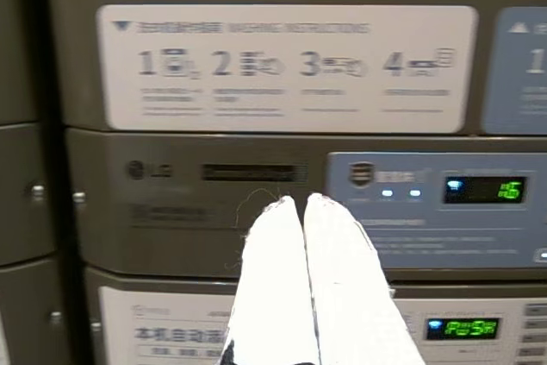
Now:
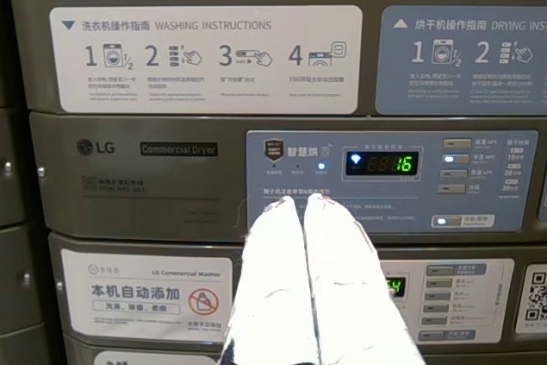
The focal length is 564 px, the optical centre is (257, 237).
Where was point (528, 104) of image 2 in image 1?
out of view
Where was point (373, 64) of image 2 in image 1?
[484, 75]
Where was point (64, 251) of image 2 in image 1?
[104, 289]
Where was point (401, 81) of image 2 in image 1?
[514, 95]
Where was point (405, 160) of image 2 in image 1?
[510, 185]
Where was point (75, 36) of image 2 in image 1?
[129, 40]
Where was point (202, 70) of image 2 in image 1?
[281, 80]
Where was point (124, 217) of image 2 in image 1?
[178, 250]
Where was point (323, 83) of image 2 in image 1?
[423, 97]
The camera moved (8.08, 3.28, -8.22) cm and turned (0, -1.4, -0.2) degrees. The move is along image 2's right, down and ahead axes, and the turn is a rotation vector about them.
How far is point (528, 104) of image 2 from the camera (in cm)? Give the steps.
In image 1: out of view, so can't triangulate
Depth ≈ 52.5 cm
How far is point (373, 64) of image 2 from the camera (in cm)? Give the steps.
In image 1: (484, 75)
Lens distortion: small
With the camera's turn undone = (484, 75) rotated by (0, 1.4, 0.2) degrees = (501, 74)
Disparity in x = 501 − 373 = 128 px
Pixels from centre = 501 − 257 = 244 px
Depth = (focal length × move right − pixels from centre × move ahead) / disparity = (564 × 8.08 − 244 × (-8.22)) / 128 = (4557.12 − (-2005.68)) / 128 = 6562.8 / 128 = 51.3 cm
